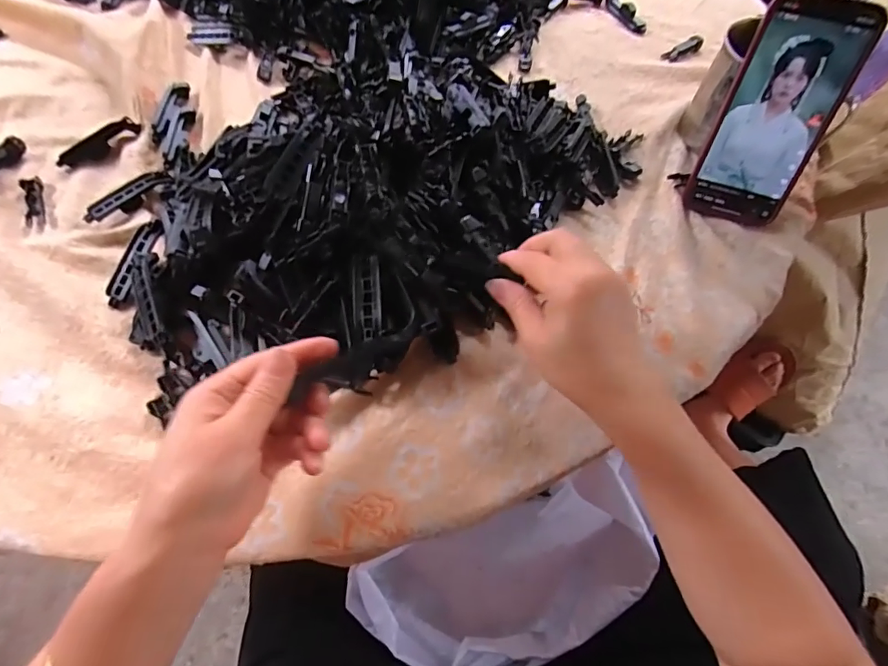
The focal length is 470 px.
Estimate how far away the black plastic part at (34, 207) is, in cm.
40.4
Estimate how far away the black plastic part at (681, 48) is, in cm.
51.2
